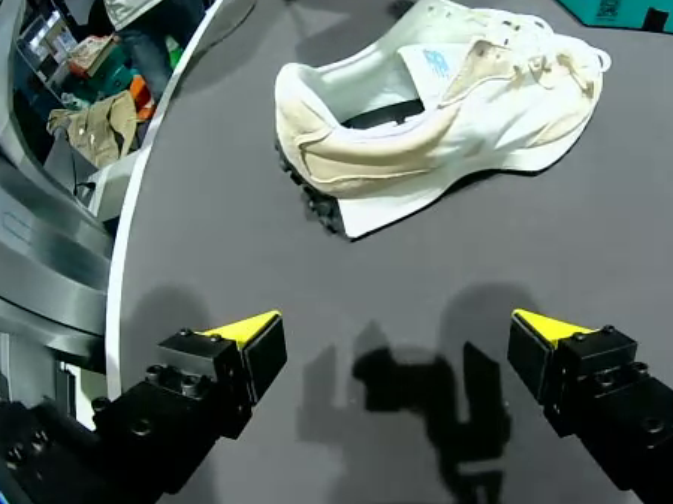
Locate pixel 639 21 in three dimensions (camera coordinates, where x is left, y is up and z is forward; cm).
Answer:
(-42.3, 32.0, 19.7)

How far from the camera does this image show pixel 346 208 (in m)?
0.22

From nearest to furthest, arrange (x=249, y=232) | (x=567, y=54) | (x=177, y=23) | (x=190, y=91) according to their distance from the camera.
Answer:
(x=567, y=54)
(x=249, y=232)
(x=190, y=91)
(x=177, y=23)

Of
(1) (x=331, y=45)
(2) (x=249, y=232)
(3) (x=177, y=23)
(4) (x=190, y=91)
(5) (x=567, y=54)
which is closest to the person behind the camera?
(5) (x=567, y=54)

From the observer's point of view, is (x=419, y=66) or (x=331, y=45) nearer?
(x=419, y=66)

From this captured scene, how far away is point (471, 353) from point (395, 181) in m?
0.12

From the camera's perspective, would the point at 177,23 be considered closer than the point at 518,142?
No

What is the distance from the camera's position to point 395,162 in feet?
0.57

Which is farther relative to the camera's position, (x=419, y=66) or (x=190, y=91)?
(x=190, y=91)

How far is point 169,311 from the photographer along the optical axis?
26.7 centimetres

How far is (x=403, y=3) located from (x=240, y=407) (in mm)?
479

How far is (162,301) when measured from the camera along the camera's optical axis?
0.27 metres

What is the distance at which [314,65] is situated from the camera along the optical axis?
1.070ft

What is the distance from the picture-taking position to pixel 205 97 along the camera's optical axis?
37.1 cm

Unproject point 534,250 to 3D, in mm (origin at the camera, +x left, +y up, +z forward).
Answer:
(-138, -3, 192)

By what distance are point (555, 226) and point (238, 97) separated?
0.37 m

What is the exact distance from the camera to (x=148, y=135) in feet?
1.29

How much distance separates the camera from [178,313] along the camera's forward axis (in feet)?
0.86

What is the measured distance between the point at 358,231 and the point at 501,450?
0.18 meters

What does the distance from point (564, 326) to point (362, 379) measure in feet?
0.48

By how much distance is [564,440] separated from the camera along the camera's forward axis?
0.14m

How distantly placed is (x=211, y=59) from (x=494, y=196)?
46.8 cm

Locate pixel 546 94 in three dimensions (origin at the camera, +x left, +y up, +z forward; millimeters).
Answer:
(-143, 106, 163)
